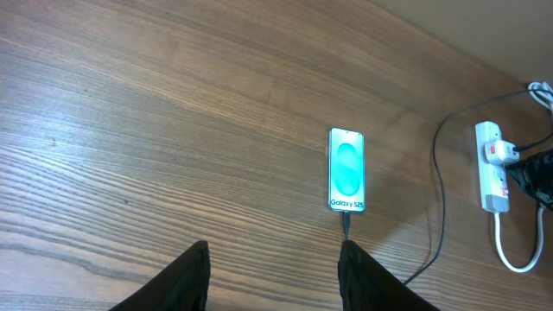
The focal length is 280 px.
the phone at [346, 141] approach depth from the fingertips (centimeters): 39
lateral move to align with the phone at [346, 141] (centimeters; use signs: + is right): 12
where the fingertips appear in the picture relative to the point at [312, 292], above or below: above
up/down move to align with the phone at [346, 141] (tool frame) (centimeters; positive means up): -12
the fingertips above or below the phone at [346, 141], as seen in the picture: below
